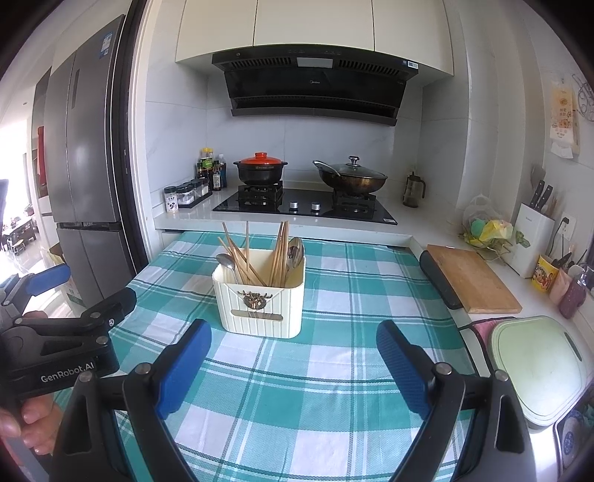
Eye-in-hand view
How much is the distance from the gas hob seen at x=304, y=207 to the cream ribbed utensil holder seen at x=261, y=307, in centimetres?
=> ~63.9cm
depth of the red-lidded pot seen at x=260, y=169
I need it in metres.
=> ~0.939m
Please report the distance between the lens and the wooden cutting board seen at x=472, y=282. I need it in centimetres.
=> ~45.9cm
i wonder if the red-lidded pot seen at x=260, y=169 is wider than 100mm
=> Yep
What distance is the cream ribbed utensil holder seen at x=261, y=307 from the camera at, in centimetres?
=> ~38.6cm
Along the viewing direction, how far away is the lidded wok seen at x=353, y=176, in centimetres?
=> ~84.9cm
